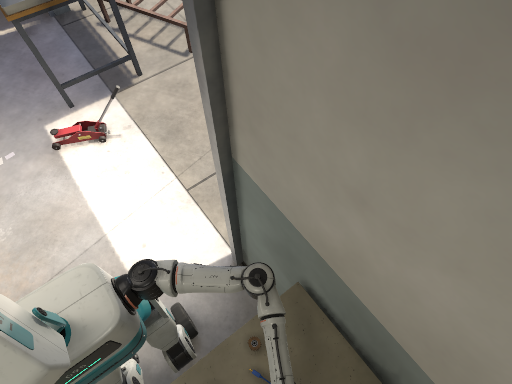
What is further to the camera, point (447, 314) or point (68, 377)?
point (68, 377)

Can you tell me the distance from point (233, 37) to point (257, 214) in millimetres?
701

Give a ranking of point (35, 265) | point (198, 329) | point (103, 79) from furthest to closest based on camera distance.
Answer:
point (103, 79) → point (35, 265) → point (198, 329)

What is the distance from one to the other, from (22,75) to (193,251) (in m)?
2.352

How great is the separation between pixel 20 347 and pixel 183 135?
86.37 inches

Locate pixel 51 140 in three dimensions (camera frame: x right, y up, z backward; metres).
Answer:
(-1.592, 0.401, -2.574)

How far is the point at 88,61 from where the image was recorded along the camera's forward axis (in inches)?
119.64

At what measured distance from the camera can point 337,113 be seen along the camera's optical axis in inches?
21.49

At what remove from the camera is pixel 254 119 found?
2.696 feet

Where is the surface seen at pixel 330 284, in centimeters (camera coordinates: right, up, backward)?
(22.8, -28.4, -101.4)

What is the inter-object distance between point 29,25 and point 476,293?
4.246 metres

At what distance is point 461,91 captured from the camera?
356mm

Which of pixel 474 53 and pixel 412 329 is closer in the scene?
pixel 474 53

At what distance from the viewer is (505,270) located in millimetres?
437

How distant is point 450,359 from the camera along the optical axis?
2.207 feet

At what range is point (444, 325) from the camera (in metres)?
0.624

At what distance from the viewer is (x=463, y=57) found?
33.5 centimetres

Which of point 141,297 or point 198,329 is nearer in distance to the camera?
point 141,297

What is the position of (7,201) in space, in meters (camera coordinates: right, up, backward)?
(-1.730, -0.066, -2.302)

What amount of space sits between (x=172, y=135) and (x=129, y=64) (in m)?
0.972

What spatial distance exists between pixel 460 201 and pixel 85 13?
4.055 m

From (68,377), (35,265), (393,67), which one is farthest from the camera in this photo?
(35,265)

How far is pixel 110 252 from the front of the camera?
211.2 cm
